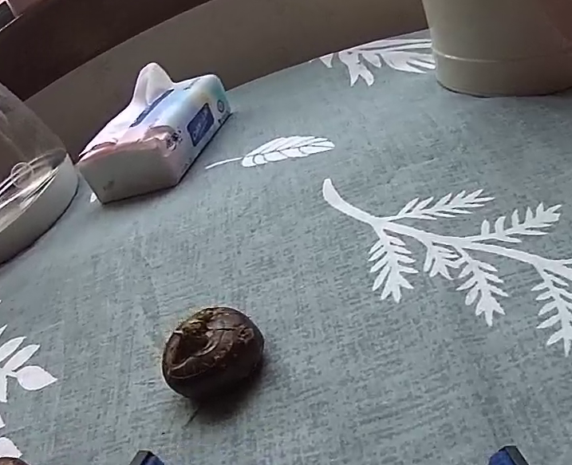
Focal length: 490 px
From the lens, pixel (198,234) is about 295mm away.
In terms of distance to the camera, between pixel (458,101) and pixel (21,127) the larger belongs to pixel (21,127).
In camera coordinates, pixel (524,317) has a depth of 166mm.
